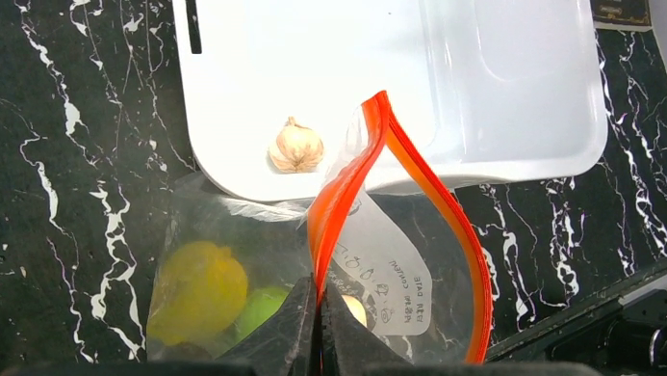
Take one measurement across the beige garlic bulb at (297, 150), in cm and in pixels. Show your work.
Physical span ≈ 4.3 cm
Opposite edges: (276, 137), (317, 163)
Span in pixels = √((317 - 276)² + (163 - 137)²) = 49 px
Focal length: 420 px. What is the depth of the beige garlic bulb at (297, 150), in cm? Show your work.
Distance = focal length × physical span / span in pixels = 420 × 4.3 / 49 = 36.9 cm
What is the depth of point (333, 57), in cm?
42.0
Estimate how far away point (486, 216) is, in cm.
46.2
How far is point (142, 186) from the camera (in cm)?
36.4
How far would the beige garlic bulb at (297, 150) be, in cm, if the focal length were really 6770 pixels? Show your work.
Distance = focal length × physical span / span in pixels = 6770 × 4.3 / 49 = 594.1 cm
